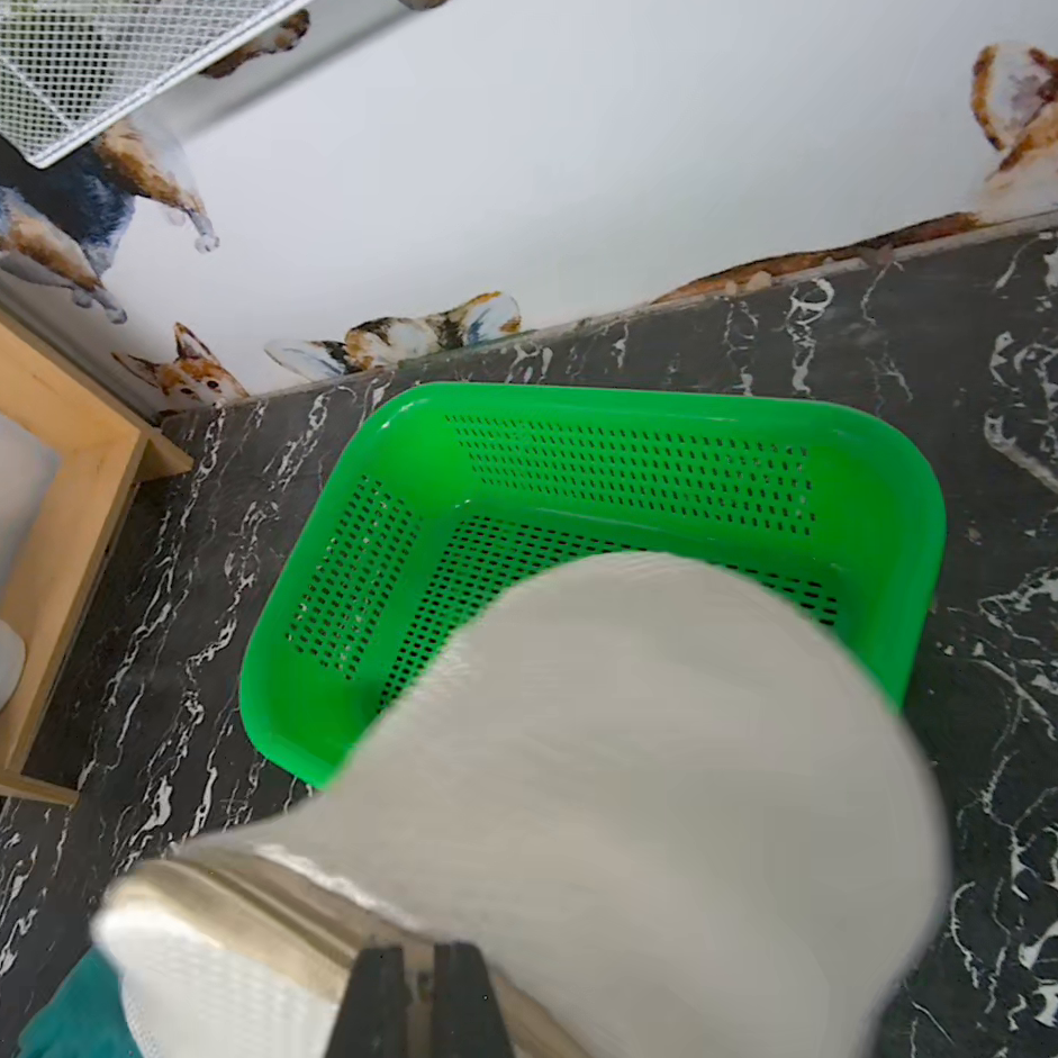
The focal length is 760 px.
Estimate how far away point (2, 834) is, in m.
0.757
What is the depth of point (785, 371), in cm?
51.2
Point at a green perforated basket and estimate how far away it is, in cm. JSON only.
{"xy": [485, 486], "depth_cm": 58.8}
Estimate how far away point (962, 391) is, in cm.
44.2
